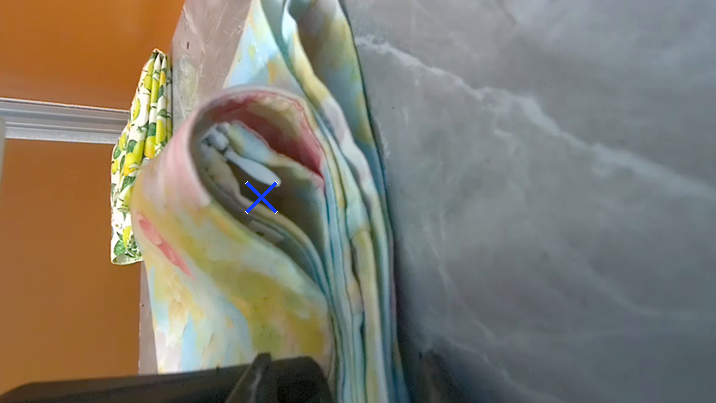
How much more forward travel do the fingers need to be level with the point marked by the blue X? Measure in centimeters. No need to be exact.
Still 5 centimetres.
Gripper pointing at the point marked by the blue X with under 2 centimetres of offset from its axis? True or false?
False.
